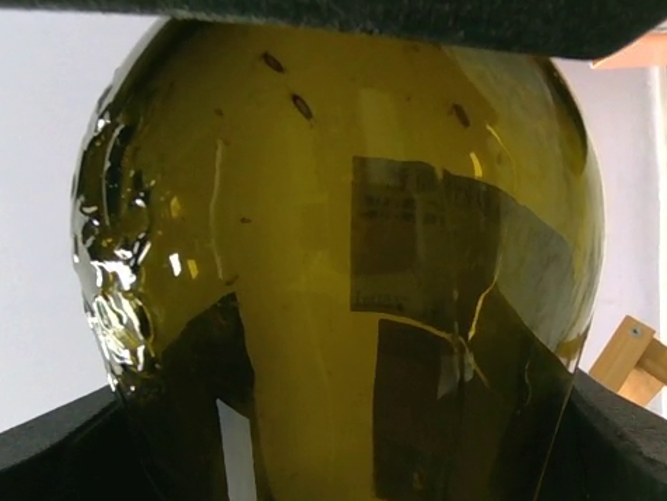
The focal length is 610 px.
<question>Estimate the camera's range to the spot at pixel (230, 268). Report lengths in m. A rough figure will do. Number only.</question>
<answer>0.07</answer>
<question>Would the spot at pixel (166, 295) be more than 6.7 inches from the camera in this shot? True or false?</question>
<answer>false</answer>
